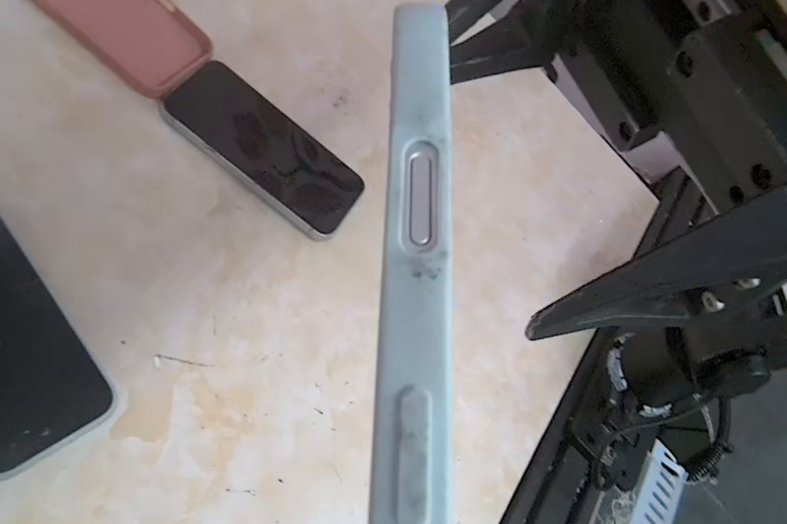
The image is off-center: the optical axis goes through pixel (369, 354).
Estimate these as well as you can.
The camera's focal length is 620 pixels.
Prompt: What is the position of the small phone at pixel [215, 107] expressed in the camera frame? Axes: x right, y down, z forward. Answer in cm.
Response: -12.1, -15.3, 45.1

